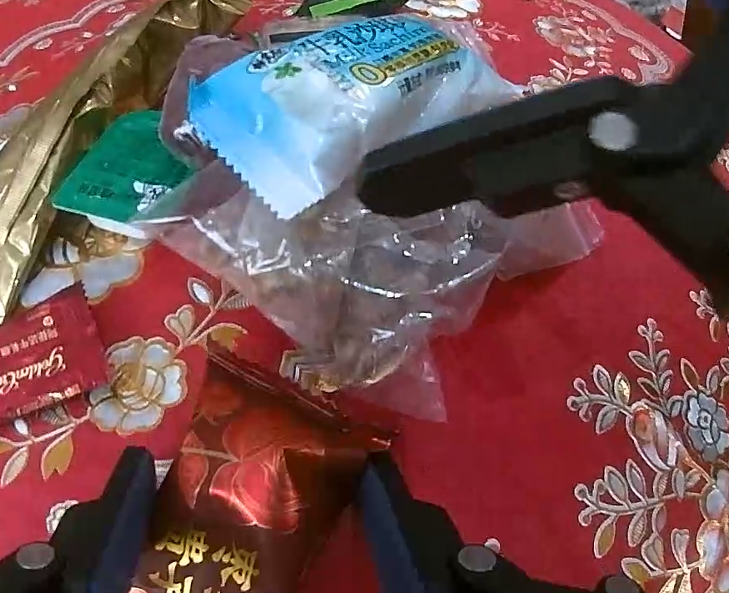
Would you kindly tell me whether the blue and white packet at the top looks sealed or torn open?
The blue and white packet looks sealed.

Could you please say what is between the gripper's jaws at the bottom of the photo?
A shiny dark red packet with gold characters is between the jaws.

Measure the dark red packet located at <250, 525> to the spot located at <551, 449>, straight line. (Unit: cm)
The actual distance between the dark red packet located at <250, 525> and the spot located at <551, 449> is close to 9.0 cm.

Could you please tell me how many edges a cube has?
Twelve edges

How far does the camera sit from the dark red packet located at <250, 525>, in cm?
The distance between the lens and the dark red packet located at <250, 525> is 9.4 cm.

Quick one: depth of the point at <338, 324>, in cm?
The photo places the point at <338, 324> at a depth of 12.9 cm.

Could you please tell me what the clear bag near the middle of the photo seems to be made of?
It seems to be made of thin, transparent plastic.

